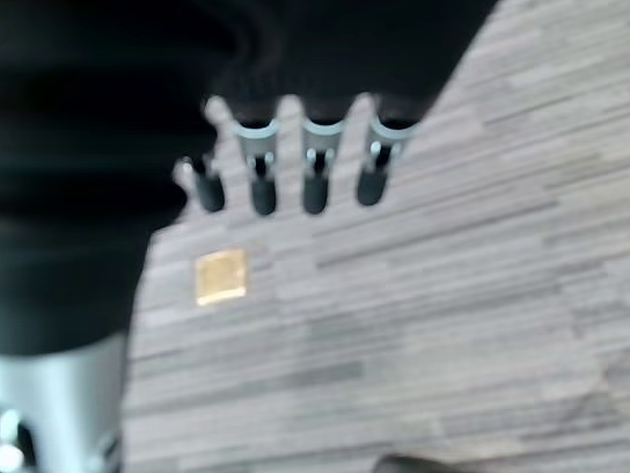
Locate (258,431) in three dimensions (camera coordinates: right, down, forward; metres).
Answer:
(-0.088, 0.307, 0.553)

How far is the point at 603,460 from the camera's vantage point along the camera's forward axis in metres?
0.456

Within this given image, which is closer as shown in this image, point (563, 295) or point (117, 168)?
point (117, 168)

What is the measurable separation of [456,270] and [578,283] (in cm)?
16.5

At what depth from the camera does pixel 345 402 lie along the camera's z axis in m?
0.547

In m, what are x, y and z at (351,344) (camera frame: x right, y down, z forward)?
(0.059, 0.176, 0.585)

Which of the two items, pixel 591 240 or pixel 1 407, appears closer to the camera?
pixel 1 407

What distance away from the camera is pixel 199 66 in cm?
6.6

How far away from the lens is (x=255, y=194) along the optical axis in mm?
171

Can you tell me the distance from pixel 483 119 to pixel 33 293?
795 mm

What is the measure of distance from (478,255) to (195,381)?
20.59 inches

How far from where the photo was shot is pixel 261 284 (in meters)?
0.674

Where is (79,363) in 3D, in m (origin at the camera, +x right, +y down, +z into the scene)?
(-0.063, 0.034, 0.092)

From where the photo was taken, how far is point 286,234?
715 millimetres

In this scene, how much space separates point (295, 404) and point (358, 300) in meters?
0.195

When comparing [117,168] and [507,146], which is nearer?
[117,168]

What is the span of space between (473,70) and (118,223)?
87.9 cm

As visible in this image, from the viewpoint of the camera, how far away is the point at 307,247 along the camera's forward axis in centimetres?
68.9

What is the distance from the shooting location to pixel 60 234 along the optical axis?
0.226 feet

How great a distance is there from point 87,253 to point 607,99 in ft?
2.865

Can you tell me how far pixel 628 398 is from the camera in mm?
482

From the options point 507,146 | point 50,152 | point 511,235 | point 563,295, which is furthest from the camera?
point 507,146

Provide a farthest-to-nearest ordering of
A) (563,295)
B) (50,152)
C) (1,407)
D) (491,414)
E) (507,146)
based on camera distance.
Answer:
(507,146) → (563,295) → (491,414) → (1,407) → (50,152)
